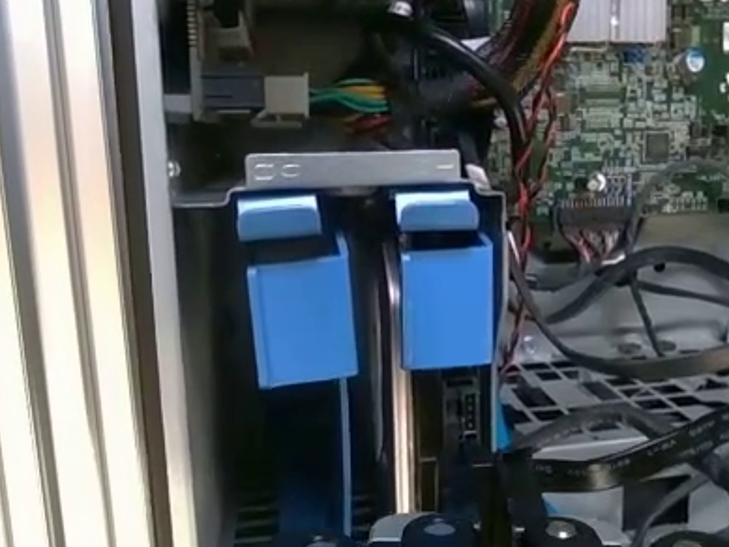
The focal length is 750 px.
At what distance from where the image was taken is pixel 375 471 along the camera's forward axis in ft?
0.626

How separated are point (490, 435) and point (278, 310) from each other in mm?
57

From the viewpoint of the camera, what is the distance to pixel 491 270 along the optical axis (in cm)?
15.8

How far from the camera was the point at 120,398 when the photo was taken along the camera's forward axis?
11.99 inches

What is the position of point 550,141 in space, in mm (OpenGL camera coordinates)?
(75, 53, -293)

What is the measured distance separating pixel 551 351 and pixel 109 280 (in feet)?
0.601

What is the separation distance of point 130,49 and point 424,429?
0.326 feet

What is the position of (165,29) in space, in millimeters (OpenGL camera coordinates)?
(-37, 46, -141)

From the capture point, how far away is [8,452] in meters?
0.300

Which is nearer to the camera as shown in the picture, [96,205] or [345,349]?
[345,349]

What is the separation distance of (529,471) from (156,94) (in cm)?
9.8

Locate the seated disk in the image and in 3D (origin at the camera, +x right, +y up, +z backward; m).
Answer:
(446, 304), at (0.018, -0.007, -0.158)

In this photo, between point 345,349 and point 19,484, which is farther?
point 19,484

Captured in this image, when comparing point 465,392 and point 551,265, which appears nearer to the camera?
point 465,392

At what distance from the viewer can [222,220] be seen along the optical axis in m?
0.155

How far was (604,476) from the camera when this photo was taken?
15.5 cm

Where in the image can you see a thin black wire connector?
[473,422]

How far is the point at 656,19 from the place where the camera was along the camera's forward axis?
11.22 inches

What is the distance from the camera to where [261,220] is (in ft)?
0.486
